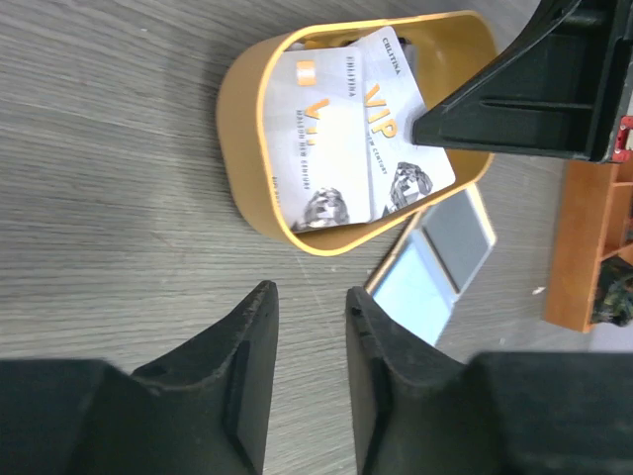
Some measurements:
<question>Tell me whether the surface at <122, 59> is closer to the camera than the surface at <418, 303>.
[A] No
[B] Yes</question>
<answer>[B]</answer>
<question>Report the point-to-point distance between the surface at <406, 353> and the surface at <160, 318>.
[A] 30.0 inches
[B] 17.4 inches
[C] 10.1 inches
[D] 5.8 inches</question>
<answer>[D]</answer>
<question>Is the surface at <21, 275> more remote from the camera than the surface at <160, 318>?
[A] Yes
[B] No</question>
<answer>[B]</answer>
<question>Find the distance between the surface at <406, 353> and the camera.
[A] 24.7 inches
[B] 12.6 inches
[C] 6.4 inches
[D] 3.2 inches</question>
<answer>[D]</answer>
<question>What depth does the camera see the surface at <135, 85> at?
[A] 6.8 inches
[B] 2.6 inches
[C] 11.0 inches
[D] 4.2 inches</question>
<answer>[A]</answer>
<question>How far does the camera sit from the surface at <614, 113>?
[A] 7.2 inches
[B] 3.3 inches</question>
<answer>[A]</answer>
